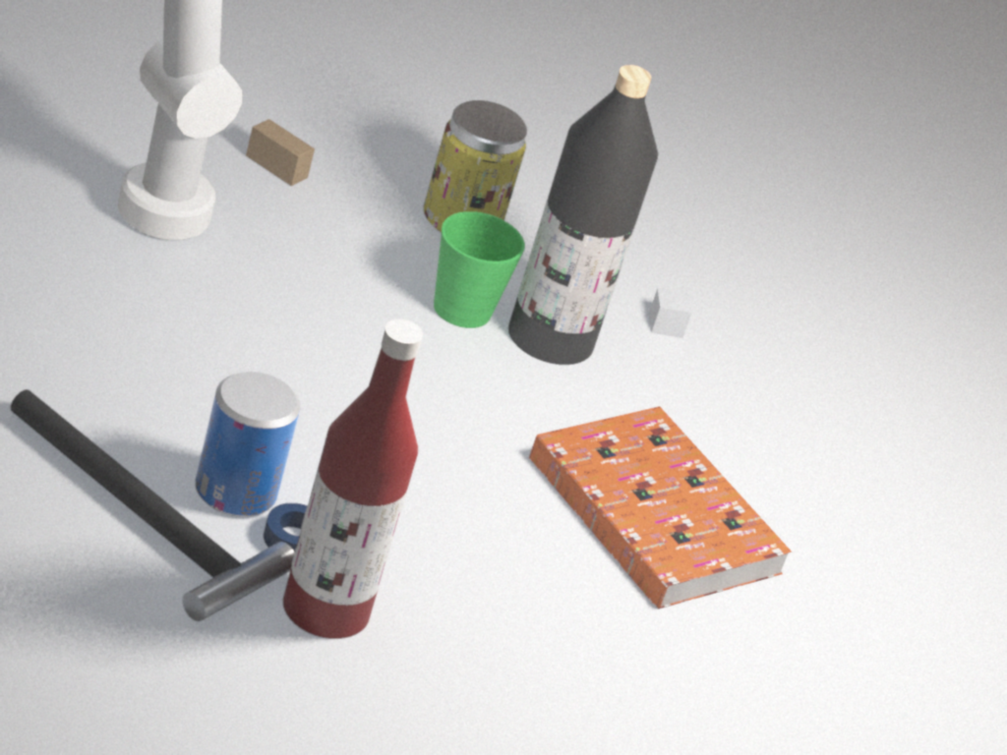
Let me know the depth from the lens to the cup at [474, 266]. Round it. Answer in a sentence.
In camera coordinates, the cup at [474, 266] has a depth of 2.7 m.

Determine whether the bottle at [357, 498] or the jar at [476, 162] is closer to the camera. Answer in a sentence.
In the comparison between the bottle at [357, 498] and the jar at [476, 162], the closer to the camera is the bottle.

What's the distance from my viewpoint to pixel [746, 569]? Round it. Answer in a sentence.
The camera depth at pixel [746, 569] is 2.5 m.

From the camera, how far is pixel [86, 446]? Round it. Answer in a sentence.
Pixel [86, 446] appears at a camera distance of 2.4 m.

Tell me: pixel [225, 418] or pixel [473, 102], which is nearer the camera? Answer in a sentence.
For pixel [225, 418] versus pixel [473, 102], closer to the camera is pixel [225, 418].

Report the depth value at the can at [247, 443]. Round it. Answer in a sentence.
The z-distance from the camera to the can at [247, 443] is 2.4 m.

